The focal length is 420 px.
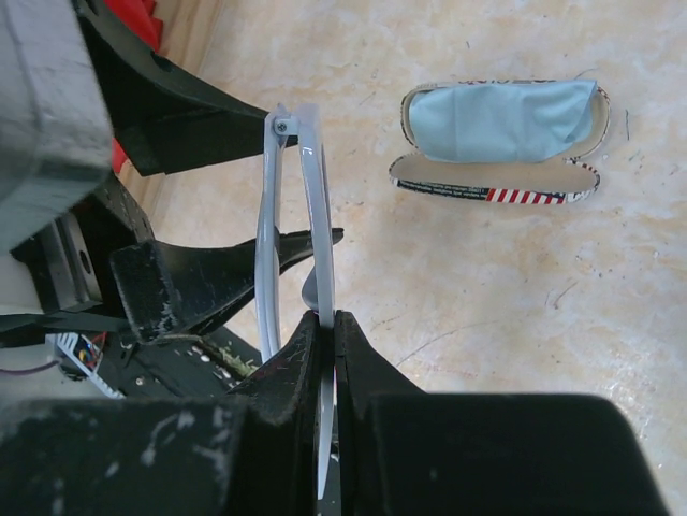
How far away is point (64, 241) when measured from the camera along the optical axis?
9.4cm

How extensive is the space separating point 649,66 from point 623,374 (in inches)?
9.41

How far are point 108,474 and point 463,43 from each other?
435 millimetres

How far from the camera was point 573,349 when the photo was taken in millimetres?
330

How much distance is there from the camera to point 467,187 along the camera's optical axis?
321 millimetres

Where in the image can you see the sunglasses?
(312,194)

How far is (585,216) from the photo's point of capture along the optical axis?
1.096ft

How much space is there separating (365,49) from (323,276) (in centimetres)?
37.5

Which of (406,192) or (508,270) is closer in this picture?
(508,270)

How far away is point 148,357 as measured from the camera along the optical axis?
512 mm

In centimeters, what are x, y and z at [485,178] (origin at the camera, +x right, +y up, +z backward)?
(11.6, 6.7, -34.1)

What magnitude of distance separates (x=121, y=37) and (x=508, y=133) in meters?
0.291

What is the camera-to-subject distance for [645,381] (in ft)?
1.015

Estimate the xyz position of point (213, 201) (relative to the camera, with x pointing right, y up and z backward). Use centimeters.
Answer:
(-15.3, 7.0, -49.4)

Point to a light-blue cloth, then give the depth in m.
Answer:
(499, 119), 0.330 m

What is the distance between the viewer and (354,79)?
42.9 centimetres

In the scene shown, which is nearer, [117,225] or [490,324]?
[117,225]

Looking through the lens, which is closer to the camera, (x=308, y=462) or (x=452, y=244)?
(x=308, y=462)

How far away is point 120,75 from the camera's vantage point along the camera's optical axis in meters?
0.123

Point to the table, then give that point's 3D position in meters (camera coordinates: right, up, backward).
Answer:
[505,324], at (0.136, -0.053, -0.353)
